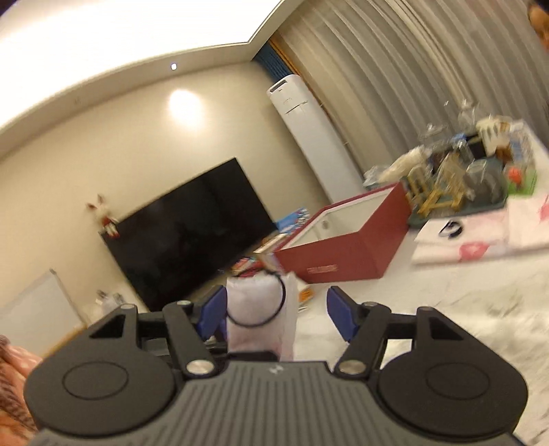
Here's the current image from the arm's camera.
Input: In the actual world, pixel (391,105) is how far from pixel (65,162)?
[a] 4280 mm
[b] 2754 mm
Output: b
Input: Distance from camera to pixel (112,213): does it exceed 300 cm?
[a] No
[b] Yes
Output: a
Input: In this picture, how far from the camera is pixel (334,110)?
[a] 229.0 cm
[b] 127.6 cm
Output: a
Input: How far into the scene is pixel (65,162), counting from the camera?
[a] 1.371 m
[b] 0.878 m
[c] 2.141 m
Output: a
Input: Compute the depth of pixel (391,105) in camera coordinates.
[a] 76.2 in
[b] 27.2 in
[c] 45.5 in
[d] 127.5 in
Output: a
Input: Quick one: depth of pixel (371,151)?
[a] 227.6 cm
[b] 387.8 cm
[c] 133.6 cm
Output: a
